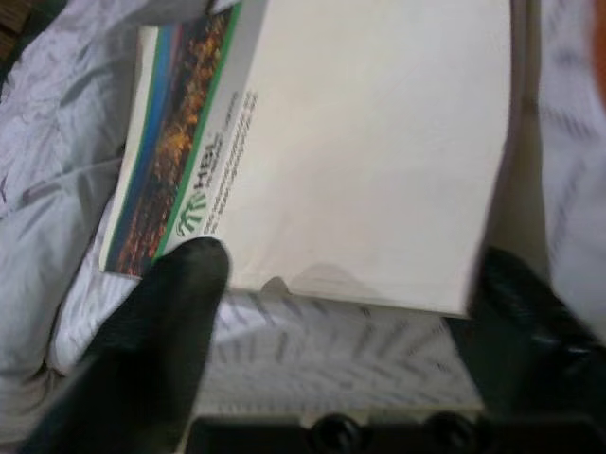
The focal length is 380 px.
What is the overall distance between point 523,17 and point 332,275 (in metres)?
0.082

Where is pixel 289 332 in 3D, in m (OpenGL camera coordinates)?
(-0.005, -0.041, -0.147)

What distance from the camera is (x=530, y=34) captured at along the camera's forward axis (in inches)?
3.70

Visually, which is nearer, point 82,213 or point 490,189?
point 490,189

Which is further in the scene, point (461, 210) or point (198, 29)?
point (198, 29)

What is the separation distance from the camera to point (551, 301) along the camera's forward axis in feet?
0.223

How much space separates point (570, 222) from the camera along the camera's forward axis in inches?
3.21

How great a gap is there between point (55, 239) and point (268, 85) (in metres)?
0.239

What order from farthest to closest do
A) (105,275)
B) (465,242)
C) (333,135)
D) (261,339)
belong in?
(105,275), (261,339), (333,135), (465,242)

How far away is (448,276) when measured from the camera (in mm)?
80

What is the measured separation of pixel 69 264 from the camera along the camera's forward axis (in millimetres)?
318

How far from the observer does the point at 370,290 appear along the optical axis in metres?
0.098

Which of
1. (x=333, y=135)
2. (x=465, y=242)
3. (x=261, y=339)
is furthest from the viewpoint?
(x=261, y=339)

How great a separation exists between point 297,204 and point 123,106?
0.229 m

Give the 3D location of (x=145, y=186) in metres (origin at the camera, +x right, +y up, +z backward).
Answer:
(-0.106, 0.026, -0.259)

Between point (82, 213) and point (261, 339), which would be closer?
point (261, 339)

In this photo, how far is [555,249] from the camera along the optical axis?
0.083 meters

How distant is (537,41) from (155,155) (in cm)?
23.3

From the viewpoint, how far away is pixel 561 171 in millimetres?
84

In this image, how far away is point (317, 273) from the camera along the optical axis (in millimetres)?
116

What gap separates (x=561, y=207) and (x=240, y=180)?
0.124 meters

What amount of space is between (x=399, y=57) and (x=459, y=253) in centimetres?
6.9

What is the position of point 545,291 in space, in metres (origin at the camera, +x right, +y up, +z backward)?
(0.044, -0.012, -0.069)
